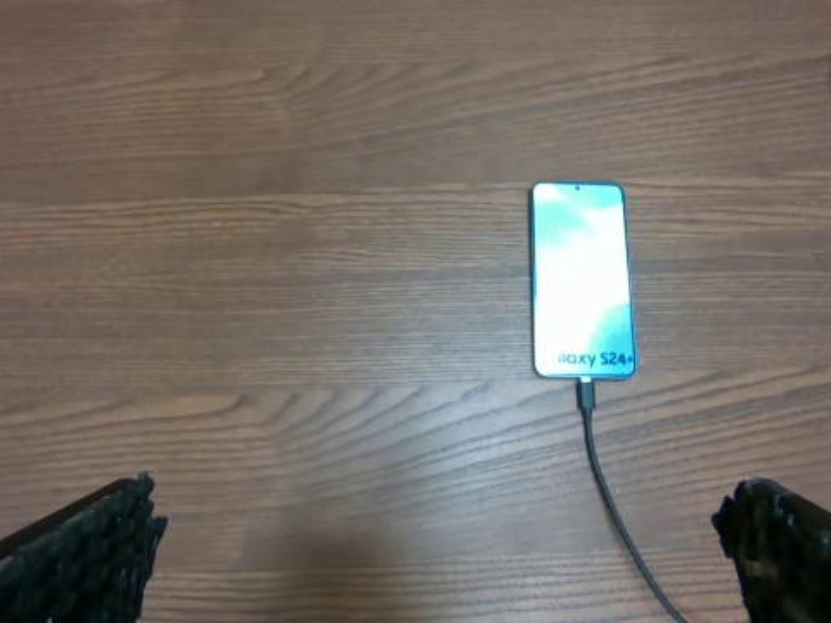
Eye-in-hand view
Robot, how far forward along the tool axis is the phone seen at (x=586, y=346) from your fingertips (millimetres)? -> 294 millimetres
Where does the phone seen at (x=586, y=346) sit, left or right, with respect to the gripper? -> Right
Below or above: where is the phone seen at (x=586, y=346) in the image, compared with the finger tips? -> Above
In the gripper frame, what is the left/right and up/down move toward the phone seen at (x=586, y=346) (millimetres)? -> Right 120 millimetres, down 135 millimetres
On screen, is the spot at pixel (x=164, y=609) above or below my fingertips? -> Below
